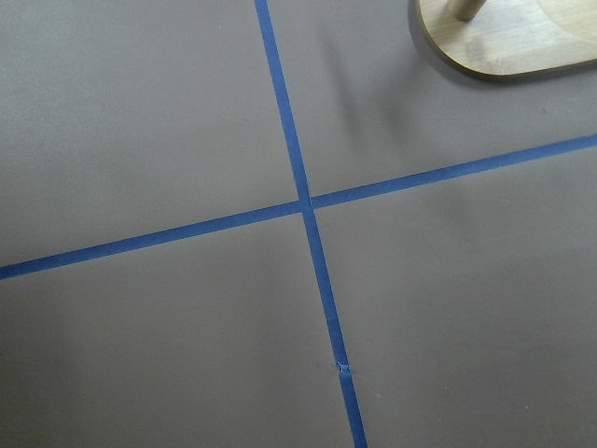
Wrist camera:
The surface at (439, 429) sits 333 mm from the camera.
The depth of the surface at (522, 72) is 346 mm.
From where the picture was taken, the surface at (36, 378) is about 337 mm away.
